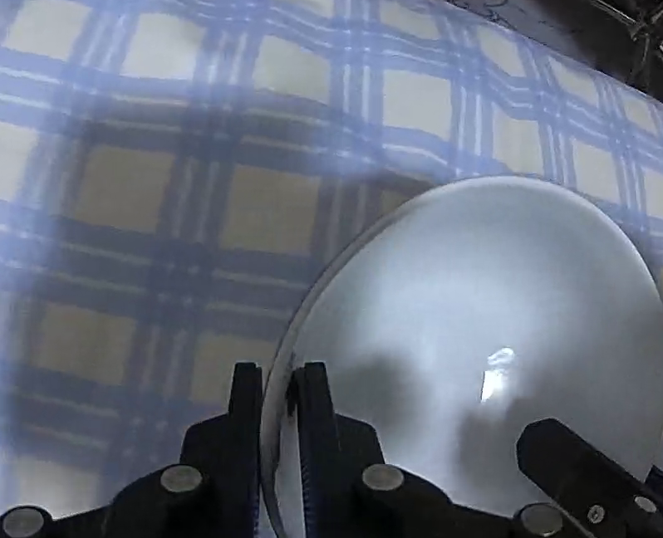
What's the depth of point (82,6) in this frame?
16.6 cm
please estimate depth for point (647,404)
12.8 cm
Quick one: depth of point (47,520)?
6.3 cm
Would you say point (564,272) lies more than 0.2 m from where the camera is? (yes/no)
no
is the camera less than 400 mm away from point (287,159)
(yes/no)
yes
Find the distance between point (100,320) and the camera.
14.7 cm
